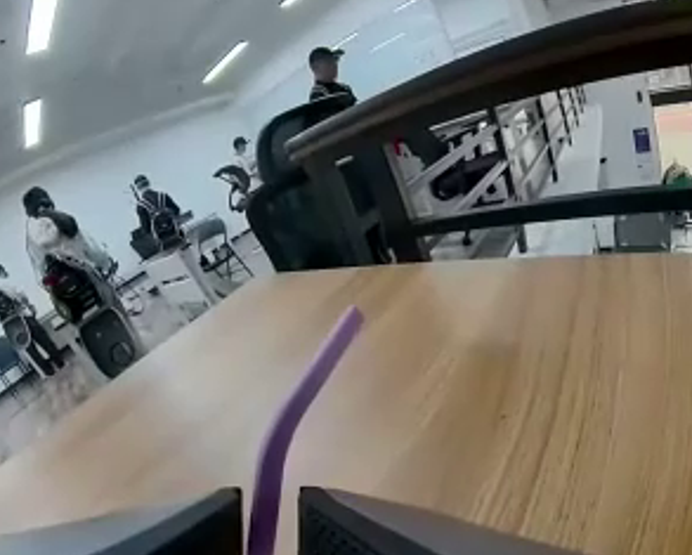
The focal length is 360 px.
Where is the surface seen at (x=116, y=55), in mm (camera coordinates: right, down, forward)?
(-2985, -3177, 3920)

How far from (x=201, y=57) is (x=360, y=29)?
2521mm

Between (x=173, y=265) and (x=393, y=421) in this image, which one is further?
(x=173, y=265)

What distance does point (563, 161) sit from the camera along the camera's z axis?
3.18m

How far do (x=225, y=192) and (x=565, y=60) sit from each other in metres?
5.88

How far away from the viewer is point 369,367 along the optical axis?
372 mm

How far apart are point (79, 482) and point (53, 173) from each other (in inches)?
217.96

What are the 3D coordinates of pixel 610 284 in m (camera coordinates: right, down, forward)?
(0.277, 0.002, 0.342)

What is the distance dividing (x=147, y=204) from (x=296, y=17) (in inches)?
144.59

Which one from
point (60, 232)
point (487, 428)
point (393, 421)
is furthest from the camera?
point (60, 232)

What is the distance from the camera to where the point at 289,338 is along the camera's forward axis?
1.638 feet

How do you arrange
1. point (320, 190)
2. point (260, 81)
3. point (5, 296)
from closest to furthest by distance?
1. point (320, 190)
2. point (5, 296)
3. point (260, 81)

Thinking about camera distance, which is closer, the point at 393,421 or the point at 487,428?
the point at 487,428

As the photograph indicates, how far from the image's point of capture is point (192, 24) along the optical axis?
4.35 m

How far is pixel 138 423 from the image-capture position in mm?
426

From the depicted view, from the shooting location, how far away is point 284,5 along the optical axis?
4086 mm

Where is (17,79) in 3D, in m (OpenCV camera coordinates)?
(-3.753, -2.548, 2.929)

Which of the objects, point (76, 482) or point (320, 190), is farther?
point (320, 190)

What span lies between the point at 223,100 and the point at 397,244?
6.19 meters

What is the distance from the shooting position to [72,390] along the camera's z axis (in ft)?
9.54

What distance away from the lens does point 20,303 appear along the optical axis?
3125mm

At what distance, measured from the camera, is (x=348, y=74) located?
5.28 m

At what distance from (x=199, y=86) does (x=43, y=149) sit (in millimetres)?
2714
